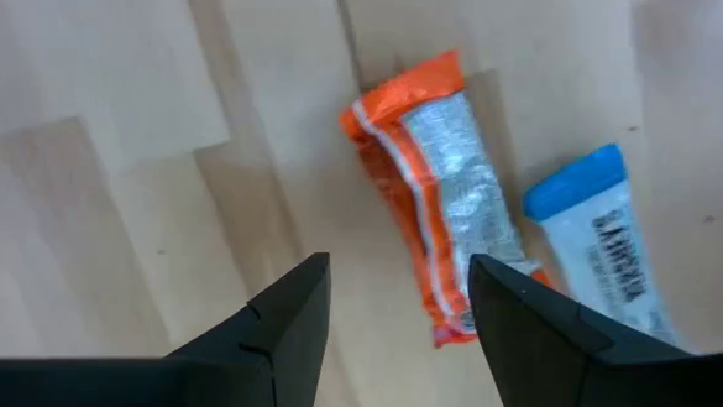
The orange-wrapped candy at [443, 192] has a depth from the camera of 117 mm.
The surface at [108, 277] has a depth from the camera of 139 mm.
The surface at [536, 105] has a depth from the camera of 127 mm.
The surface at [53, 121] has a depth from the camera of 129 mm.
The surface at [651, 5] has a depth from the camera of 121 mm.
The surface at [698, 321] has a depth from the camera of 141 mm.
